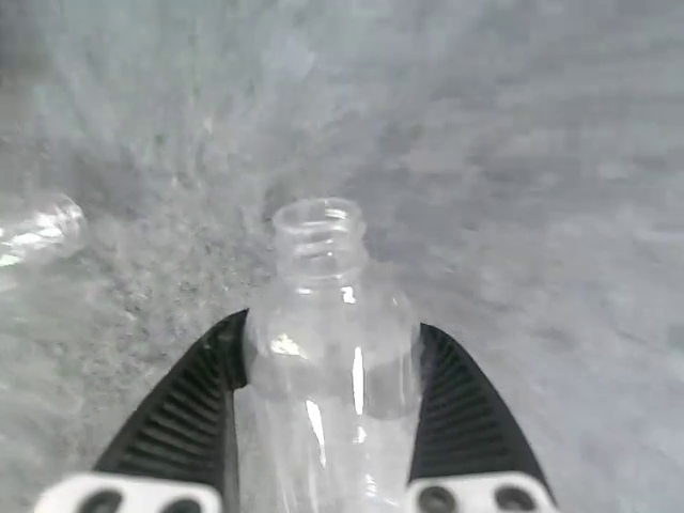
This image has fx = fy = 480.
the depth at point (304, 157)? About 6.2in.
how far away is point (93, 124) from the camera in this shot About 6.0in.
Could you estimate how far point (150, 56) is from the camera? About 5.8in.
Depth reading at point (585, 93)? About 6.1in.
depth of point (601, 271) About 6.6in.
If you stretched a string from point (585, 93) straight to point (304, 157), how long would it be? About 3.7in.
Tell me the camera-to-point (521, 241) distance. About 6.4in.
